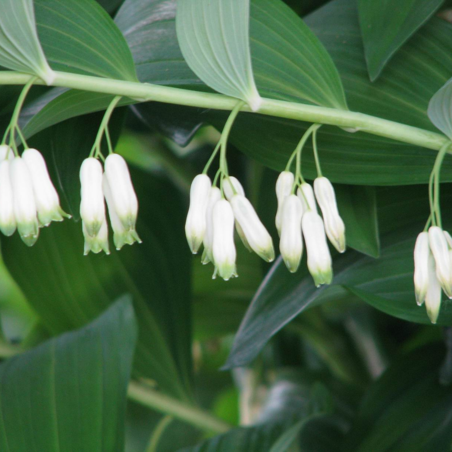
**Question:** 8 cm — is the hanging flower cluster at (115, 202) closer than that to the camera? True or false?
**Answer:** false

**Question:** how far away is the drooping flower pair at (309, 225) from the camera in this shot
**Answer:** about 20.4 cm

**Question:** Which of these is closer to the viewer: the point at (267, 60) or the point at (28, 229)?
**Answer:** the point at (28, 229)

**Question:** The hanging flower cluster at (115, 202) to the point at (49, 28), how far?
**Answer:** about 5.9 cm

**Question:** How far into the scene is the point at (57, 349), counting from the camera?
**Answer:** about 29.2 cm

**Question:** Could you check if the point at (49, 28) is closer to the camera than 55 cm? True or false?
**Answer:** true

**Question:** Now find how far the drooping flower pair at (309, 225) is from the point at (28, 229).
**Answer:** about 7.4 cm

